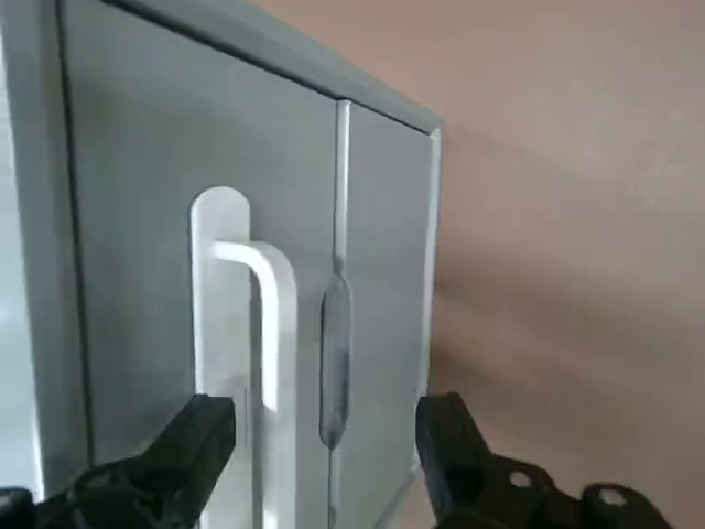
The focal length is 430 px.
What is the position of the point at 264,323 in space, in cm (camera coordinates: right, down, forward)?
(-3.5, 2.1, 16.2)

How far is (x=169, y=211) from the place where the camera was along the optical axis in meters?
0.149

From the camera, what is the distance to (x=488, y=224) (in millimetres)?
369

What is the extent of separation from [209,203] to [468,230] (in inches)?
10.49

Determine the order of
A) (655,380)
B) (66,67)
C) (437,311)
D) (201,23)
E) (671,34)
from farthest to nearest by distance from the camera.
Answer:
(437,311) > (655,380) > (671,34) > (201,23) > (66,67)

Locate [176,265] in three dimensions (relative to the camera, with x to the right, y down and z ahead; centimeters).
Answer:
(-6.5, -0.1, 15.5)

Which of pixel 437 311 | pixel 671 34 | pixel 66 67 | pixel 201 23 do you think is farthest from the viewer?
pixel 437 311

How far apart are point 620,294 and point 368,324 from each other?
0.200 m

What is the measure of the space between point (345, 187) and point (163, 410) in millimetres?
150

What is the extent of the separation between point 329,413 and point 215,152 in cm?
17.2

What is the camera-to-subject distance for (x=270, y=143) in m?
0.193

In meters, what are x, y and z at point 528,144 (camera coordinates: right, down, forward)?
(0.141, -0.101, 0.347)

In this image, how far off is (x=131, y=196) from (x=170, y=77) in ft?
0.143

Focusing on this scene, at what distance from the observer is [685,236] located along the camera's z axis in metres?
0.304

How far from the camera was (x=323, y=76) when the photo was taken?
0.217 meters

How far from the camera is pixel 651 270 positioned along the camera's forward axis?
316mm

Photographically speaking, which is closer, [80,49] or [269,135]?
[80,49]

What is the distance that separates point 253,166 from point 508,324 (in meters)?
0.274

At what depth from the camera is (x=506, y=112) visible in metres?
0.352

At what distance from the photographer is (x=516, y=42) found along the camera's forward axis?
34.1 cm

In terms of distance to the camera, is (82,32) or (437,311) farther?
(437,311)

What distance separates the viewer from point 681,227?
0.999ft

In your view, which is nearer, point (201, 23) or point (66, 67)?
point (66, 67)
